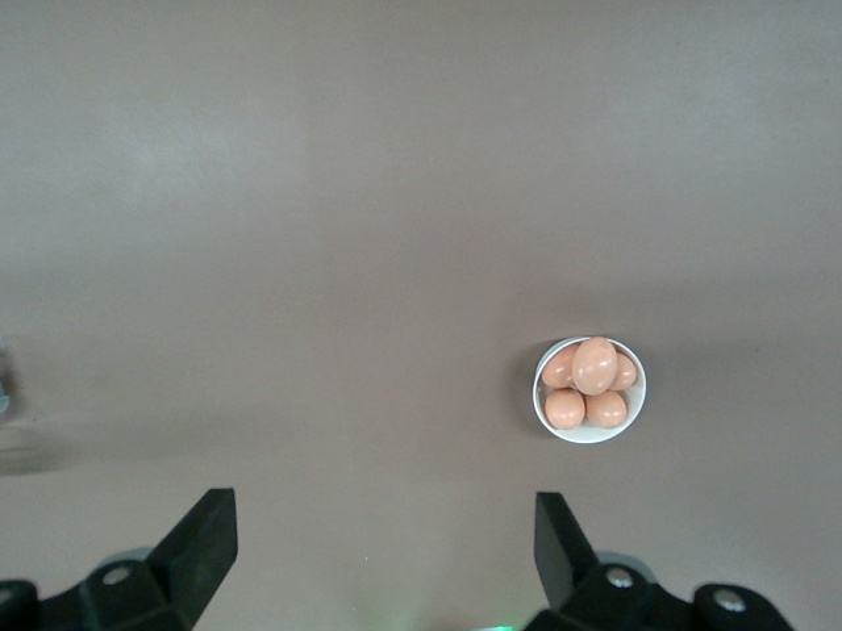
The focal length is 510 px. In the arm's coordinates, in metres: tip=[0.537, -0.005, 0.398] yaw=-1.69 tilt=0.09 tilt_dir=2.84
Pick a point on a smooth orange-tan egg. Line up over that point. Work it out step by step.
Smooth orange-tan egg: at (566, 404)
Spot straight below the gripper: (416, 297)
Error right in the picture ≈ 0.158 m
Error up in the picture ≈ -0.112 m
Picture right, in the arm's axes = (cos(yaw), sin(yaw)) = (cos(-1.69), sin(-1.69)) = (-0.119, -0.993)
Picture up, in the arm's axes = (-sin(yaw), cos(yaw)) = (0.993, -0.119)
Move = error right × picture right + error up × picture up = 0.158 × (-0.119, -0.993) + (-0.112) × (0.993, -0.119) = (-0.130, -0.144) m
Target = tip + move = (0.537, -0.005) + (-0.130, -0.144) = (0.407, -0.149) m
Distance to move = √((-0.130)² + (-0.144)²) = 0.194 m
Already lined up (within 0.02 m)? 0.194 ≥ 0.02, so no
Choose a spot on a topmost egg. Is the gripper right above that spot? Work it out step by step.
Topmost egg: at (595, 360)
Spot straight below the gripper: (416, 297)
Error right in the picture ≈ 0.182 m
Error up in the picture ≈ -0.059 m
Picture right, in the arm's axes = (cos(yaw), sin(yaw)) = (cos(-1.69), sin(-1.69)) = (-0.119, -0.993)
Picture up, in the arm's axes = (-sin(yaw), cos(yaw)) = (0.993, -0.119)
Move = error right × picture right + error up × picture up = 0.182 × (-0.119, -0.993) + (-0.059) × (0.993, -0.119) = (-0.080, -0.174) m
Target = tip + move = (0.537, -0.005) + (-0.080, -0.174) = (0.457, -0.179) m
Distance to move = √((-0.080)² + (-0.174)²) = 0.192 m
Lined up (within 0.02 m)? 0.192 ≥ 0.02, so no
